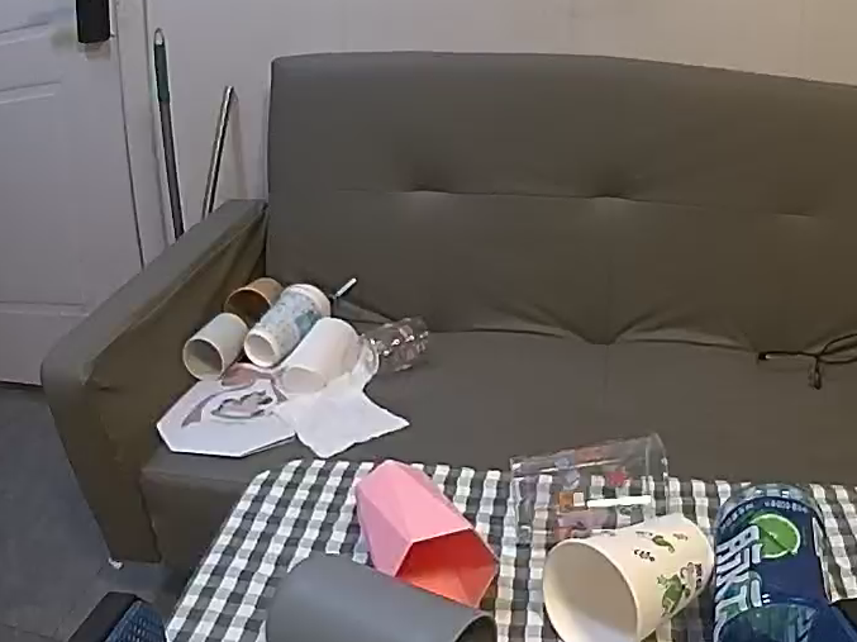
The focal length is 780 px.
[request] From the camera, which is not to the right of the other, the pink faceted cup @ 420,535 or the blue cup @ 769,579?
[reply] The pink faceted cup.
[request] Splitting the image down the middle and listing items per half, on which half's list, right or left, does the white printed paper cup @ 629,585 appear?
[reply] Right.
[request] If you trim the photo inward from its left edge, which gets cut off first, the white printed paper cup @ 629,585 or the pink faceted cup @ 420,535?
[reply] The pink faceted cup.
